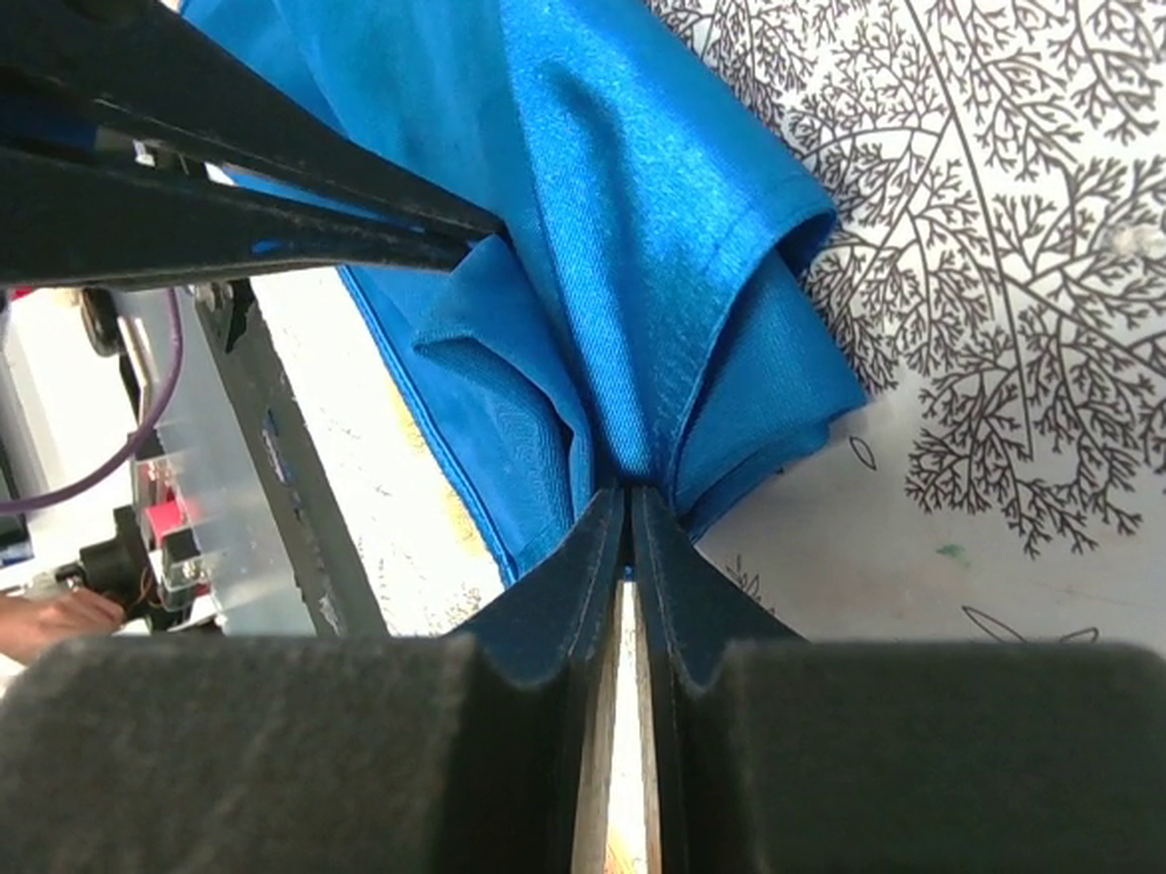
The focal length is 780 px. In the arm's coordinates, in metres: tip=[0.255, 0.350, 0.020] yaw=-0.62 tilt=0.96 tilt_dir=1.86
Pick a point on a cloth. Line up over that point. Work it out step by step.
Cloth: pixel (632, 342)
Where the gripper would land: (660, 493)
Offset right in the image ≈ 0.008 m (measured parallel to the ground, though from here the point appears left of the landing spot)
Offset up in the image ≈ 0.035 m
Image right, in the arm's axes = (cos(yaw), sin(yaw)) = (cos(-0.62), sin(-0.62)) = (0.814, -0.581)
Image up, in the arm's axes = (-sin(yaw), cos(yaw)) = (0.581, 0.814)
Move = offset right × image right + offset up × image up = 0.008 × (0.814, -0.581) + 0.035 × (0.581, 0.814) = (0.027, 0.024) m
Target = tip + move = (0.255, 0.350) + (0.027, 0.024) = (0.282, 0.374) m
Length of the move = √(0.027² + 0.024²) = 0.036 m
Lined up to begin with (within 0.02 m)? 0.036 ≥ 0.02, so no
